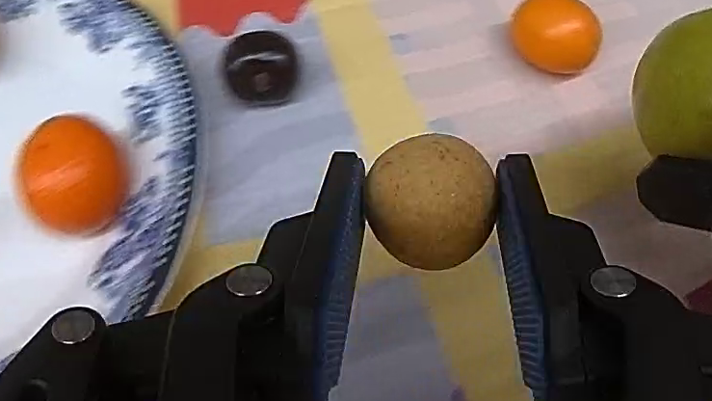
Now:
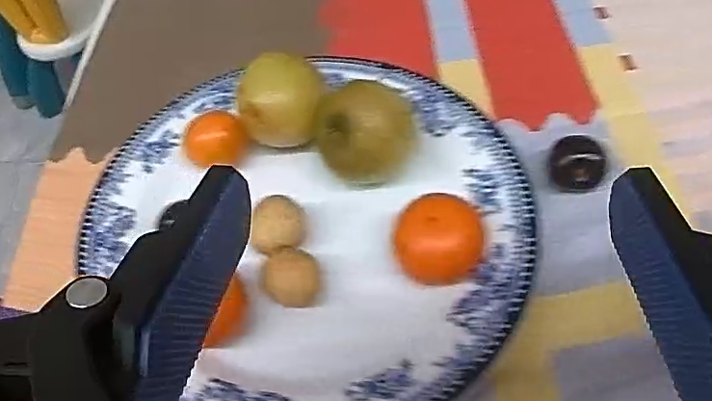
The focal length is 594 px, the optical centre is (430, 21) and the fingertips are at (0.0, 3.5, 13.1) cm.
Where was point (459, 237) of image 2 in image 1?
[81, 169]
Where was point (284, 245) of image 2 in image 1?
out of view
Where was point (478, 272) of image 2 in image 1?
[126, 216]
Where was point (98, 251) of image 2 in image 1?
out of view
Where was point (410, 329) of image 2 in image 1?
[49, 291]
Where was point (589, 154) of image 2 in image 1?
[268, 53]
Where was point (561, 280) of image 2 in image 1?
[238, 223]
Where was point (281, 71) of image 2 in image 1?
out of view
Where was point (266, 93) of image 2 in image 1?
out of view
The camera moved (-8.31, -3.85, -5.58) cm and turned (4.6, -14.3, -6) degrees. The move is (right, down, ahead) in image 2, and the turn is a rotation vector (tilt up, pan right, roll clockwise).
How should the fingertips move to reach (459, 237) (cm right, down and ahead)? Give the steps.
In image 1: (81, 169)
Lens distortion: too large to triangulate
Depth ~ 22.8 cm
Right of the camera ~ 1.2 cm
Down from the camera ~ 8.7 cm
Offset = (right, down, depth) - fingertips = (1.2, 8.7, 22.8) - (0.0, 3.5, 13.1) = (1.2, 5.2, 9.7) cm
Between the fingers? no
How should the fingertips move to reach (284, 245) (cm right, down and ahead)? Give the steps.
In image 1: out of view, so can't triangulate
Depth ~ 24.1 cm
Right of the camera ~ -6.3 cm
Down from the camera ~ 9.8 cm
Offset = (right, down, depth) - fingertips = (-6.3, 9.8, 24.1) - (0.0, 3.5, 13.1) = (-6.3, 6.3, 11.0) cm
Between the fingers? no
